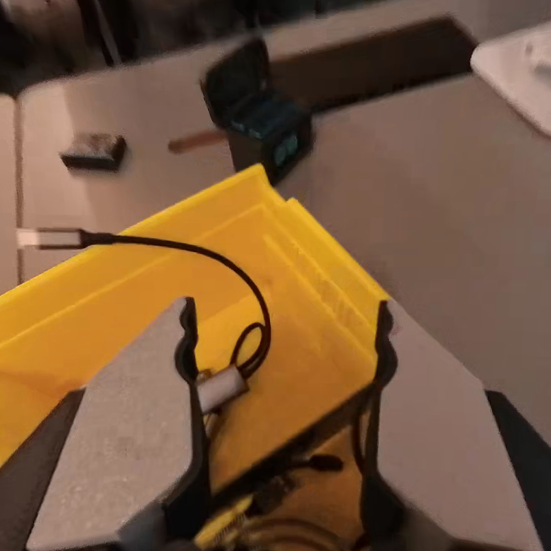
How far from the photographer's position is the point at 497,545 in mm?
54

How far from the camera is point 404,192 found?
0.378 metres

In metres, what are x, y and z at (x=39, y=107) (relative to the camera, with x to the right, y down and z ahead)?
(-0.268, -0.184, 0.502)

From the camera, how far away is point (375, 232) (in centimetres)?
35.4

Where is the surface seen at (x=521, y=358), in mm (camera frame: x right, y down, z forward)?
(178, 61, 276)

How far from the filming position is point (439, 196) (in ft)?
1.218

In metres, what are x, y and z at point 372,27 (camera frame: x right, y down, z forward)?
(0.119, -0.294, 0.538)

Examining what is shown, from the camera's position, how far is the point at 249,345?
0.298m

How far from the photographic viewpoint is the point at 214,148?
43.7 cm

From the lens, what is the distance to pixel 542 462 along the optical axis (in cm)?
6.8

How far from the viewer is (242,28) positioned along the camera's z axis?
2026 millimetres

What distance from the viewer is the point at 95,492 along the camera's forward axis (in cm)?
6.4

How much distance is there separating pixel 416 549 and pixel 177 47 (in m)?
2.245

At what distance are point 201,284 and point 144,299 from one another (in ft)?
0.135
